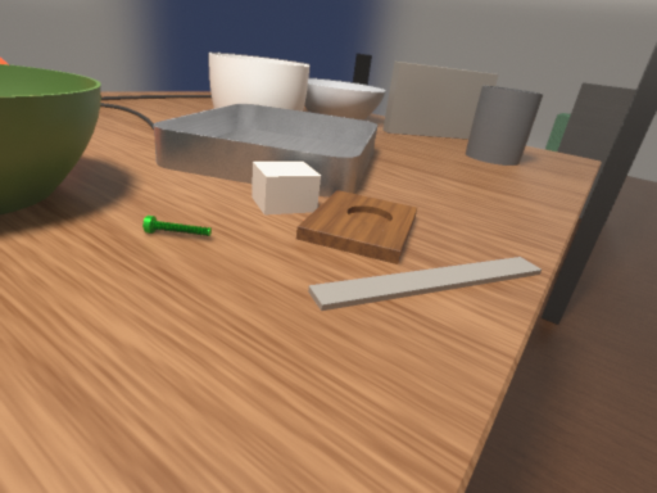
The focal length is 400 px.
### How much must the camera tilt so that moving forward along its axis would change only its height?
About 64 degrees.

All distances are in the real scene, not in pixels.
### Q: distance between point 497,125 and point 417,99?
About 17.5 centimetres.

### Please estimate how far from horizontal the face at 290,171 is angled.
About 2 degrees.

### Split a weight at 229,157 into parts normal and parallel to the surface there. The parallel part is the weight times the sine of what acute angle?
About 90 degrees.

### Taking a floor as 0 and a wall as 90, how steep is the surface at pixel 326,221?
About 0 degrees.

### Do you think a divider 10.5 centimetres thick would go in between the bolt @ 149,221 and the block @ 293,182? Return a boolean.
False

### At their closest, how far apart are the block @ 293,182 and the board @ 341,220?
About 0.5 centimetres.

